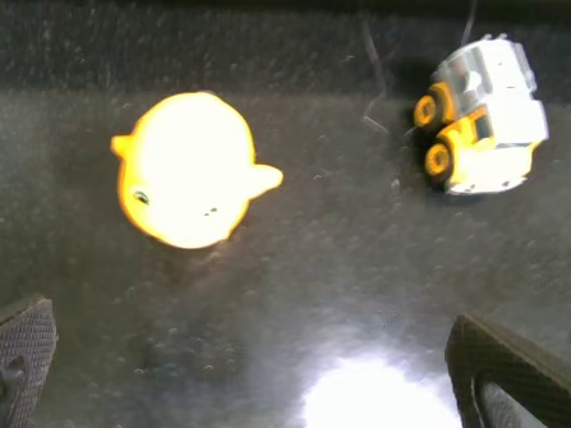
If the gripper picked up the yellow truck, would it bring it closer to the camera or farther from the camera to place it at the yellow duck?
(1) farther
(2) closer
(2)
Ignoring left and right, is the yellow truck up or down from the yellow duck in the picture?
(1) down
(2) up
(2)
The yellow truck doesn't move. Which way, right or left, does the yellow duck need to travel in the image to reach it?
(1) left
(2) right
(2)
